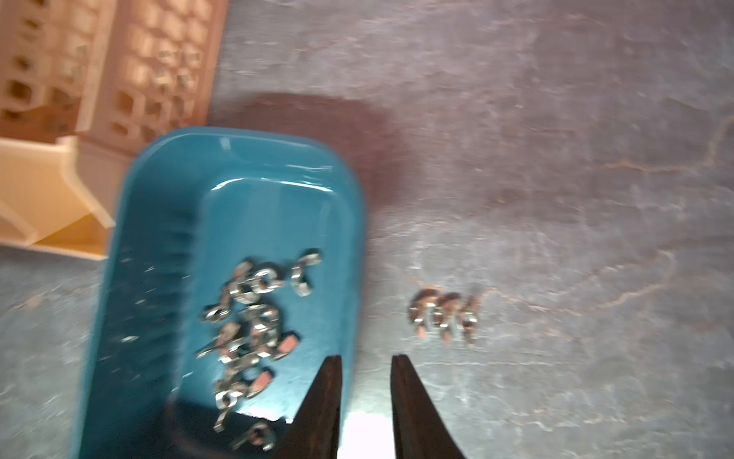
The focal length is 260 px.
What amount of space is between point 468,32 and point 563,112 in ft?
0.335

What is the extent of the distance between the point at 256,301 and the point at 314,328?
0.053m

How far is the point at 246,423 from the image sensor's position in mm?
211

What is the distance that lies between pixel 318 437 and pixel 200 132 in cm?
17.7

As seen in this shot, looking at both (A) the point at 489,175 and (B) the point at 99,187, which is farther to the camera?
(A) the point at 489,175

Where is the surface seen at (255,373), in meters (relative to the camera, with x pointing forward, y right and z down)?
(0.212, -0.088, 0.114)

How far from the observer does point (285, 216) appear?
223 millimetres

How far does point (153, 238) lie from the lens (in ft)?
0.623

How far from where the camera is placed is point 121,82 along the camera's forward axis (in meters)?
0.164

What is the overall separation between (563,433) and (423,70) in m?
0.292

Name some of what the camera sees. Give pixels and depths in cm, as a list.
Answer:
- storage box [238,151]: 19.1 cm
- wing nuts [262,314]: 21.2 cm

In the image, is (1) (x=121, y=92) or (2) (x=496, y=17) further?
(2) (x=496, y=17)

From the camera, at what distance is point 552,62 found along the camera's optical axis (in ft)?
0.714

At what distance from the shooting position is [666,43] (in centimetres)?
21.2

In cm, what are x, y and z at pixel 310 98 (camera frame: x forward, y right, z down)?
(23.2, -4.7, -10.7)

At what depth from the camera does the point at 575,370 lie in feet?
0.644

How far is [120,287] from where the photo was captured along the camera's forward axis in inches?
6.78
